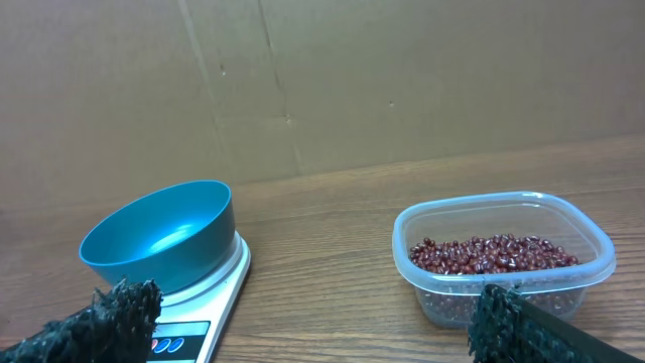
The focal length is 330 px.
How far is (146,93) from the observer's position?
2.069 feet

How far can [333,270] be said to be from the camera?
38.4 centimetres

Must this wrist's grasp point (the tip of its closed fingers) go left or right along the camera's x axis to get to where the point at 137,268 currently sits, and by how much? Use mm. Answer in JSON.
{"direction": "left", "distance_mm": 170}

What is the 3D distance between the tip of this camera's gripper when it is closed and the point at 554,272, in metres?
0.210

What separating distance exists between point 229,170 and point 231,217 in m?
0.321

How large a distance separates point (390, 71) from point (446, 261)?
14.10 inches

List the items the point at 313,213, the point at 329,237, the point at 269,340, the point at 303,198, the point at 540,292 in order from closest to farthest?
the point at 540,292 < the point at 269,340 < the point at 329,237 < the point at 313,213 < the point at 303,198

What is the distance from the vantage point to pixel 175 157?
2.248 feet

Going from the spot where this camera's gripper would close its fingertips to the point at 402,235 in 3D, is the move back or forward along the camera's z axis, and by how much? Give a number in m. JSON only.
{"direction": "forward", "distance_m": 0.208}

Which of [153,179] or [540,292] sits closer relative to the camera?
[540,292]

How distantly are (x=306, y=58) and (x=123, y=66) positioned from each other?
353mm

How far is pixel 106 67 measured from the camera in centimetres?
61.9

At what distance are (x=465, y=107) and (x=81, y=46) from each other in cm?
71.0

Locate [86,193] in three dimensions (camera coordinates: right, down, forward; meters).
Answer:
(-0.549, 0.031, 0.763)

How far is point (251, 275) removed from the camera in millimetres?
407

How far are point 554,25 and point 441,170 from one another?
0.271 m

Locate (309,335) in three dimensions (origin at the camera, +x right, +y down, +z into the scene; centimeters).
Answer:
(-0.9, 14.7, 30.9)

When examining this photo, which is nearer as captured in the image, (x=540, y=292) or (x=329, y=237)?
(x=540, y=292)

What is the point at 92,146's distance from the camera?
0.704 metres

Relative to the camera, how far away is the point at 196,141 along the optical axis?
0.661 meters

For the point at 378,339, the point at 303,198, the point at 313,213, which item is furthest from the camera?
the point at 303,198

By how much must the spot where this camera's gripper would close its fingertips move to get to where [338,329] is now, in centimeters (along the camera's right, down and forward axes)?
(1.8, 10.7, 21.5)

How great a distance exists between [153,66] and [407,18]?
459mm

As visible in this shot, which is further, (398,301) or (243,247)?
(243,247)

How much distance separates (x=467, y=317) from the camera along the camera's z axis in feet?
0.855

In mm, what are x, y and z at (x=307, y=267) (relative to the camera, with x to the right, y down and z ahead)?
(-14, 107, 400)

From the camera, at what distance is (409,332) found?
29.1cm
